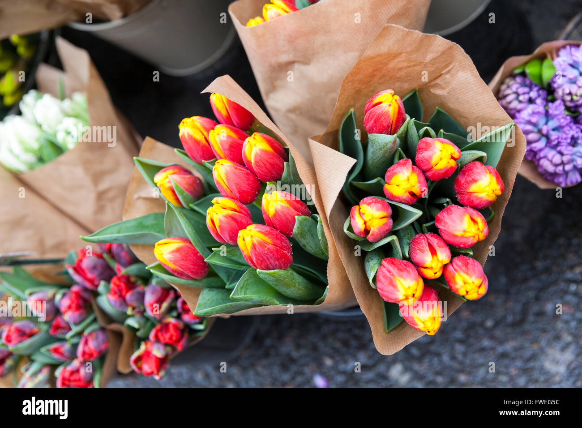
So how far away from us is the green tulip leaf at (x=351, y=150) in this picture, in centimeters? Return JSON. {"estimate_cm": 60.9}
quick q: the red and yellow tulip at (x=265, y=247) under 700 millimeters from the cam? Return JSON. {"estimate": true}
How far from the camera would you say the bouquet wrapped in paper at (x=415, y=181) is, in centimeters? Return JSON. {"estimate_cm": 52.4}
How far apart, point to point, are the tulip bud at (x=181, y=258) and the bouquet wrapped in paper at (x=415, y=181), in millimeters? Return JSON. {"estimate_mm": 239}
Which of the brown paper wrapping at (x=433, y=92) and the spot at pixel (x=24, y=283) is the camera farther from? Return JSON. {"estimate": "spot at pixel (x=24, y=283)"}
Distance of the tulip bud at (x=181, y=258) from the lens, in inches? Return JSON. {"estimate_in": 22.8}
